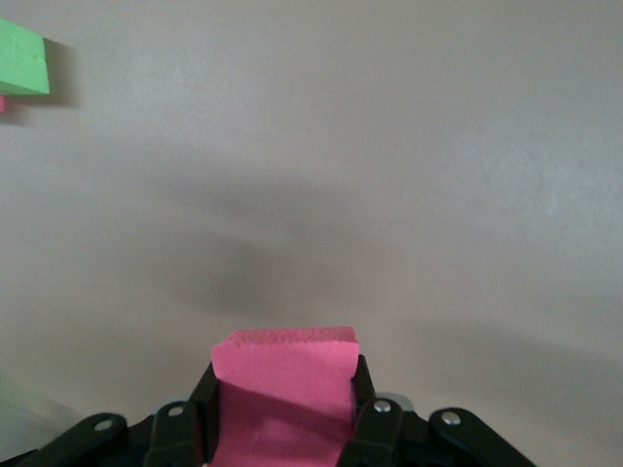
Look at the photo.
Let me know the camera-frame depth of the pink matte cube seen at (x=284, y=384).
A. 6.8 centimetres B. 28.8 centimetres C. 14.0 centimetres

C

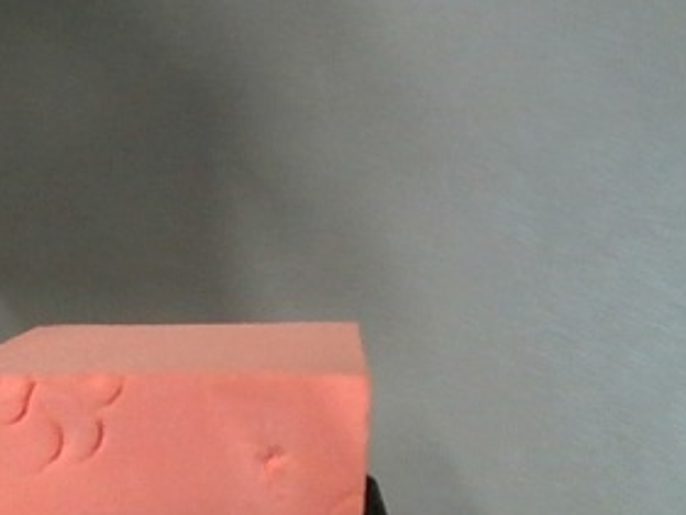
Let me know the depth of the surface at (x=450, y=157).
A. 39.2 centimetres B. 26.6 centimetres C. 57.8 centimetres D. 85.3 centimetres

B

